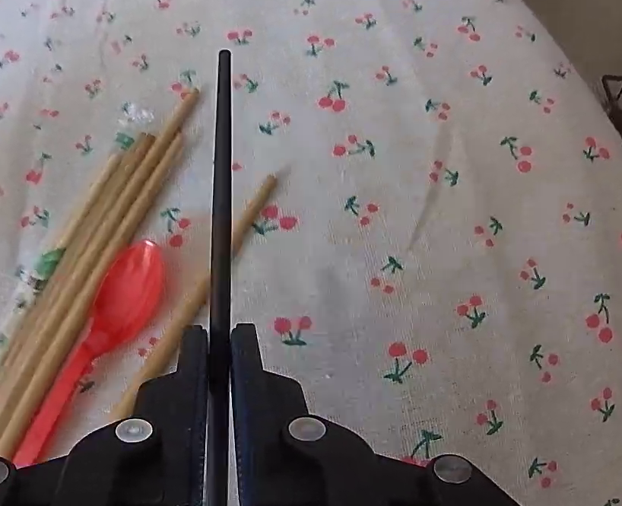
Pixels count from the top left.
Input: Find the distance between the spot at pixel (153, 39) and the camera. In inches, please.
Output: I'd estimate 9.0in.
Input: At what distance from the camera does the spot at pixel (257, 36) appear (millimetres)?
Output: 223mm, roughly.
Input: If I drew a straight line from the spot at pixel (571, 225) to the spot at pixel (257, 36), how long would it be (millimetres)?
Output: They're about 176mm apart.
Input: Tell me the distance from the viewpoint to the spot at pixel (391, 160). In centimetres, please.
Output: Roughly 19.1cm from the viewpoint.
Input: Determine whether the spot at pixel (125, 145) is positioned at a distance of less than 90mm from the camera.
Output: No
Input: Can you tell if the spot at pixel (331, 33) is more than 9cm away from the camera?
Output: Yes
